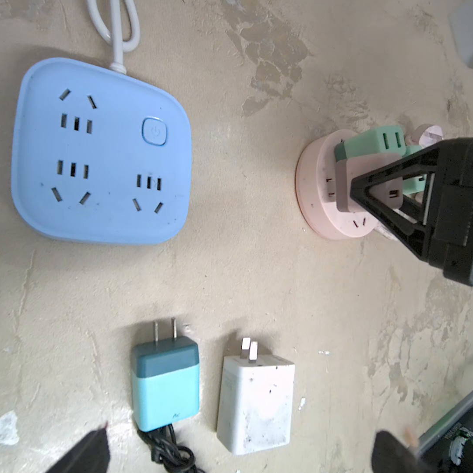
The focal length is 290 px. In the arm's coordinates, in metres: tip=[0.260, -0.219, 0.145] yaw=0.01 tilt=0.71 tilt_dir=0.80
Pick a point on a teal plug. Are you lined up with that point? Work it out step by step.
Teal plug: at (166, 361)
Going straight down, the gripper lands at: (148, 320)
Gap right in the image ~ 0.005 m
Gap up in the image ~ -0.020 m
Image right, in the arm's axes = (cos(yaw), sin(yaw)) = (cos(0.01), sin(0.01)) = (1.000, 0.010)
Image up, in the arm's axes = (-sin(yaw), cos(yaw)) = (-0.010, 1.000)
Move = gap right * image right + gap up * image up = 0.005 * (1.000, 0.010) + (-0.020) * (-0.010, 1.000) = (0.005, -0.020) m
Goal = tip + move = (0.260, -0.219) + (0.005, -0.020) = (0.265, -0.239) m
Length of the move = sqrt(0.005**2 + (-0.020)**2) = 0.021 m
Lined up (within 0.02 m)? 0.021 >= 0.02, so no
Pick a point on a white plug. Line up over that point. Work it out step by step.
White plug: at (256, 389)
Going straight down, the gripper lands at: (148, 320)
Gap right in the image ~ 0.071 m
Gap up in the image ~ -0.050 m
Image right, in the arm's axes = (cos(yaw), sin(yaw)) = (cos(0.01), sin(0.01)) = (1.000, 0.010)
Image up, in the arm's axes = (-sin(yaw), cos(yaw)) = (-0.010, 1.000)
Move = gap right * image right + gap up * image up = 0.071 * (1.000, 0.010) + (-0.050) * (-0.010, 1.000) = (0.071, -0.049) m
Goal = tip + move = (0.260, -0.219) + (0.071, -0.049) = (0.331, -0.268) m
Length of the move = sqrt(0.071**2 + (-0.049)**2) = 0.086 m
Lined up before the move (within 0.02 m)? 0.086 >= 0.02, so no
